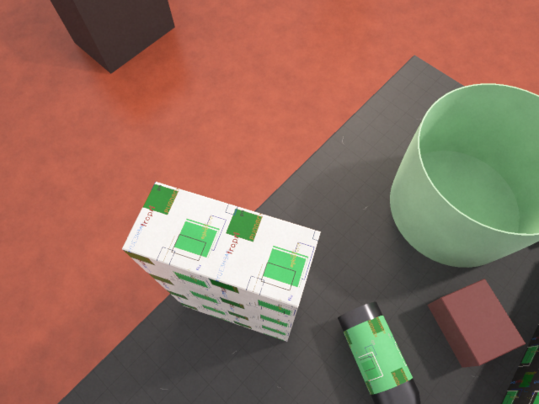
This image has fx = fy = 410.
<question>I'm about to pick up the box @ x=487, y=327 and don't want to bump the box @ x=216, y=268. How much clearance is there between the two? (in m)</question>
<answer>0.138 m.</answer>
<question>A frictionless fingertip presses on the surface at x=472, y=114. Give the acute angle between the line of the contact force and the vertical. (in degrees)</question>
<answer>88°.</answer>
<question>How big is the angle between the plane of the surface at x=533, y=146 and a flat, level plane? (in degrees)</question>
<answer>88°.</answer>
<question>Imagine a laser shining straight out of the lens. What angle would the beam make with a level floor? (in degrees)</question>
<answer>66°.</answer>
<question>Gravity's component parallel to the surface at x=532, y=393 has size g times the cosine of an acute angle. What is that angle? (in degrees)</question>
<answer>0°.</answer>
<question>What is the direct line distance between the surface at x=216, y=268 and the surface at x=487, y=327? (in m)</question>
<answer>0.297 m.</answer>
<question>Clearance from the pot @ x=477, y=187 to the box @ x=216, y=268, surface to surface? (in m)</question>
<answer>0.135 m.</answer>
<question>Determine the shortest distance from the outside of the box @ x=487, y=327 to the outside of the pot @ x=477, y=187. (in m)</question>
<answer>0.020 m.</answer>
